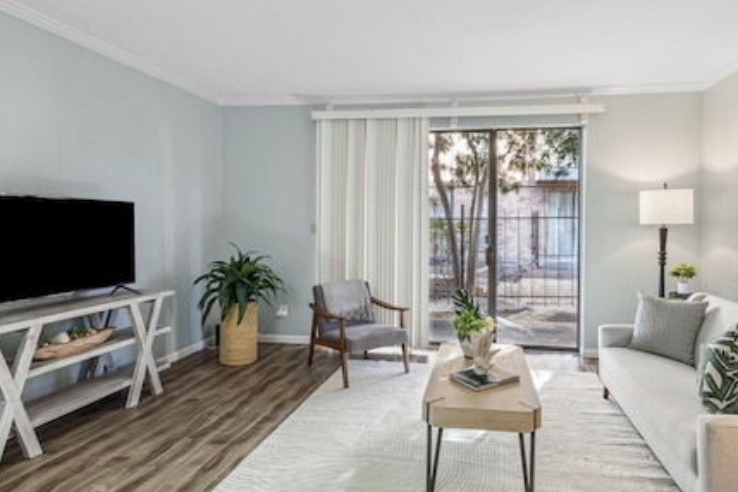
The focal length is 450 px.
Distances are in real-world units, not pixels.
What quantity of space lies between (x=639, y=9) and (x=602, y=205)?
203 centimetres

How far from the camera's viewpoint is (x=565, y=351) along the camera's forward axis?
14.3ft

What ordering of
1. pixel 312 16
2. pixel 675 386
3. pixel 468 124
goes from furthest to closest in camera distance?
pixel 468 124, pixel 312 16, pixel 675 386

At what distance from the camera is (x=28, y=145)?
10.6 ft

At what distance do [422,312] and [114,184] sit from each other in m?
2.92

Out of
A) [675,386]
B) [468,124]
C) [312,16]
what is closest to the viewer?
[675,386]

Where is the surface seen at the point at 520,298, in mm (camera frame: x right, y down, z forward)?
(1641, 553, 4605)

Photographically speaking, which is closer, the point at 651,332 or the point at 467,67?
the point at 651,332

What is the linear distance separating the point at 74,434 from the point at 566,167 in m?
4.49

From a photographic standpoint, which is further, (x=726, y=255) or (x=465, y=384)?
(x=726, y=255)

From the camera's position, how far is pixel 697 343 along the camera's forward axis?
2.75m

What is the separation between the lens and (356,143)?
4.73 m

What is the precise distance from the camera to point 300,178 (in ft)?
16.2

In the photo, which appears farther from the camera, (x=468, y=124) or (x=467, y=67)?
(x=468, y=124)

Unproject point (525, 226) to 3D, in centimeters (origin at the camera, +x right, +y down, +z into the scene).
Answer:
(166, -21, 448)

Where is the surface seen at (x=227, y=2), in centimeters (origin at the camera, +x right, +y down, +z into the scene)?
(-82, -148, 279)

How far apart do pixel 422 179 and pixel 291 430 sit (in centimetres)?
263

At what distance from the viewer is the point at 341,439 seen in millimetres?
2880

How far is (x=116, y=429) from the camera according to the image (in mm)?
3221

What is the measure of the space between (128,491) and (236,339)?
193 centimetres

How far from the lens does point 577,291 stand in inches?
172

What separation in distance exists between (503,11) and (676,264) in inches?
116

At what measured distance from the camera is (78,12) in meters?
3.12
